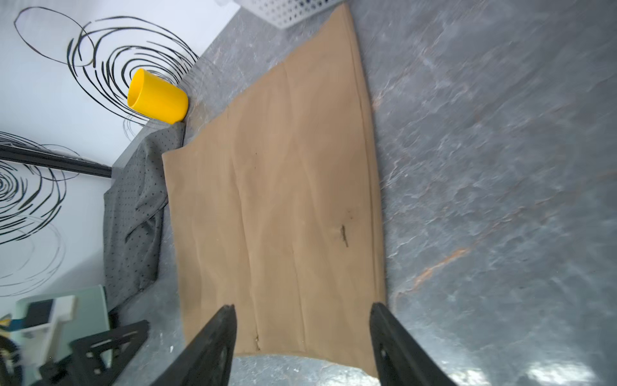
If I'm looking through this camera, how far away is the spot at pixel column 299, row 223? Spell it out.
twenty-nine centimetres

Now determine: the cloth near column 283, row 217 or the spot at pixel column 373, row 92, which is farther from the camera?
the cloth near column 283, row 217

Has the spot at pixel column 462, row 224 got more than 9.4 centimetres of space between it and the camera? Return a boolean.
true

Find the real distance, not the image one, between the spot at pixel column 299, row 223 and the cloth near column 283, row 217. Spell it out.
three centimetres

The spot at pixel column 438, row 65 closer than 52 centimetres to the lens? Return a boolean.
true

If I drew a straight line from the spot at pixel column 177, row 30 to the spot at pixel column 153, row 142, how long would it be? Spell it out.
twenty-six centimetres

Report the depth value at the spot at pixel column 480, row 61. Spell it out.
twenty centimetres

